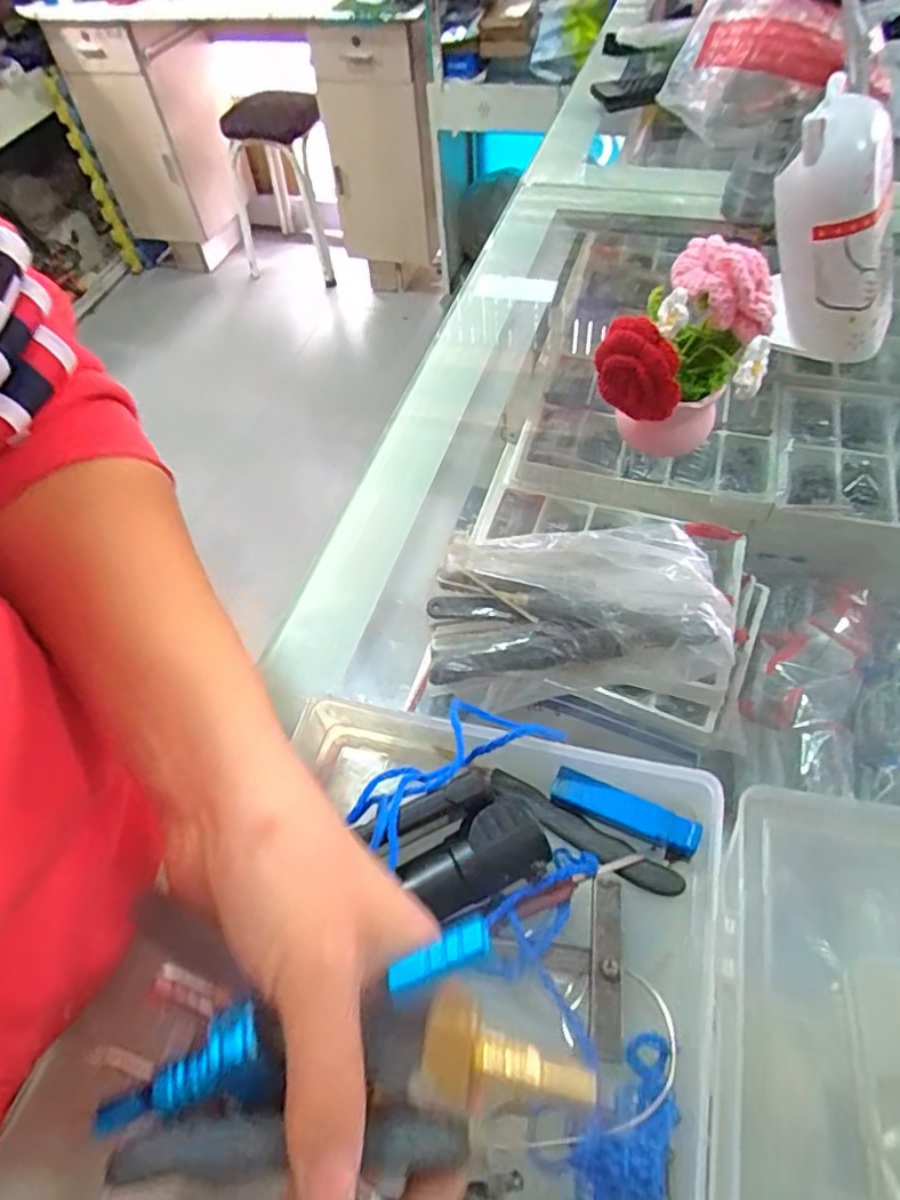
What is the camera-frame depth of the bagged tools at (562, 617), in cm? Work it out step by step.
Edges: (429, 639), (733, 608)
Actual span across the view: about 14.8 cm
Apparent span = sqrt((733 - 429)^2 + (639 - 608)^2) = 306 px
Focal length: about 650 px
Distance = focal length * actual span / apparent span = 650 * 14.8 / 306 = 31.4 cm
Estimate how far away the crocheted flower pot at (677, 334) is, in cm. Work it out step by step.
Edges: (769, 269), (616, 426)
Actual span across the view: about 12.2 cm
Apparent span = sqrt((769 - 616)^2 + (426 - 269)^2) = 219 px
Distance = focal length * actual span / apparent span = 650 * 12.2 / 219 = 36.2 cm
